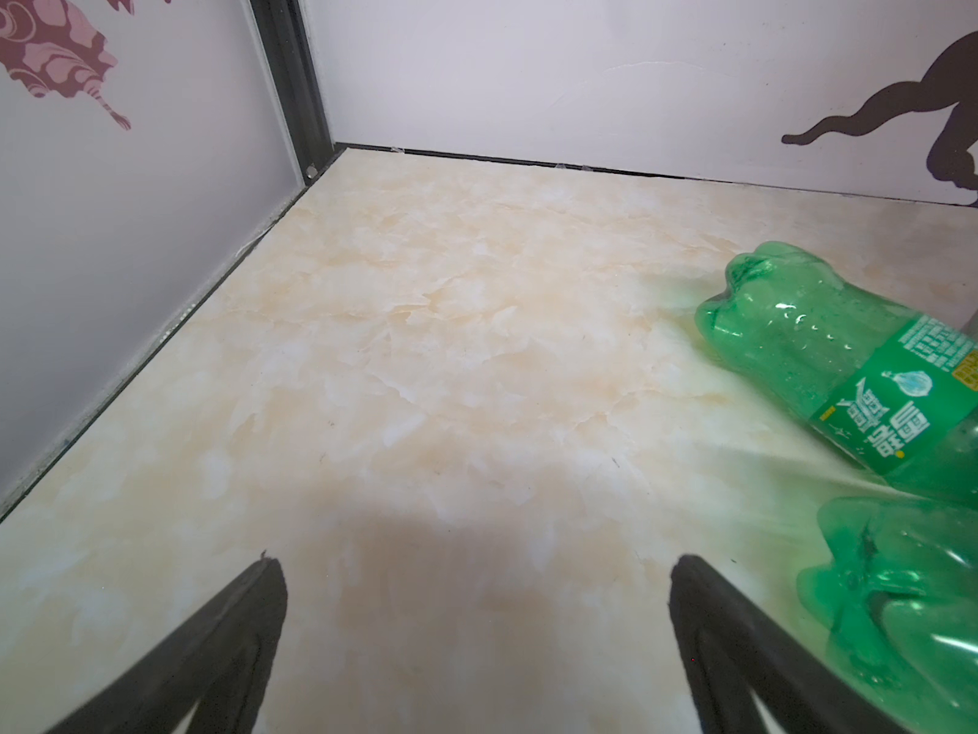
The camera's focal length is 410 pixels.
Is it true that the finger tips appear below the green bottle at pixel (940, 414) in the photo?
yes

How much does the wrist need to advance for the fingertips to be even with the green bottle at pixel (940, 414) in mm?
roughly 62 mm

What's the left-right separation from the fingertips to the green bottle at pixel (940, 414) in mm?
right: 175 mm

